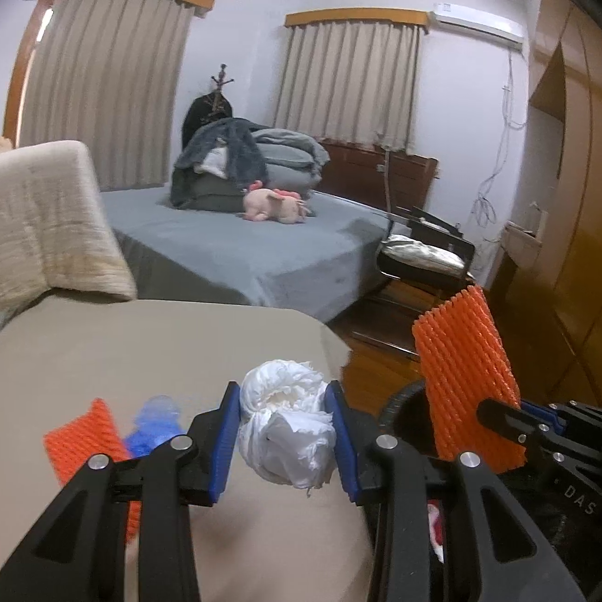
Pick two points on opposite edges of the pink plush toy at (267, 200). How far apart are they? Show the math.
Physical span ≈ 28.4 cm
Edges: (243, 199), (305, 204)
Span in pixels = √((305 - 243)² + (204 - 199)²) = 62 px
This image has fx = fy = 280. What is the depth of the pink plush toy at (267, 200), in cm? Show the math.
Distance = focal length · physical span / span in pixels = 280 · 28.4 / 62 = 128.3 cm
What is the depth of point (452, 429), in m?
0.157
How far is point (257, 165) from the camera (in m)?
1.295
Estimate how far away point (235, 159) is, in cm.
125.3
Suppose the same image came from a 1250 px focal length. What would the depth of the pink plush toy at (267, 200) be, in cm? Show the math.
Distance = focal length · physical span / span in pixels = 1250 · 28.4 / 62 = 572.6 cm
